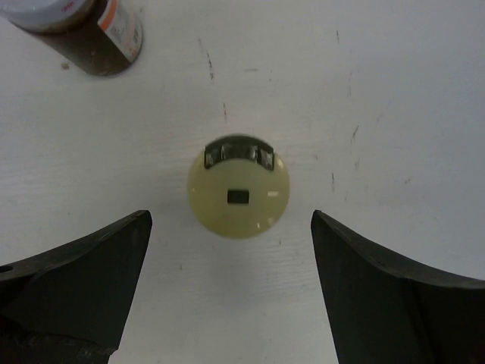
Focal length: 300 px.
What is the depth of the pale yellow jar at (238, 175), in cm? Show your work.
Real size ≈ 4.5 cm
Edge pixels: (238, 135), (238, 237)
Size in pixels = 237 − 135 = 102 px
Distance = focal length × real size ÷ size in pixels = 300 × 4.5 ÷ 102 = 13.2 cm
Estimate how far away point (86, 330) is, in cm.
9.1
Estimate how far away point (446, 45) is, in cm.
24.5
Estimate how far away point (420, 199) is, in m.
0.247
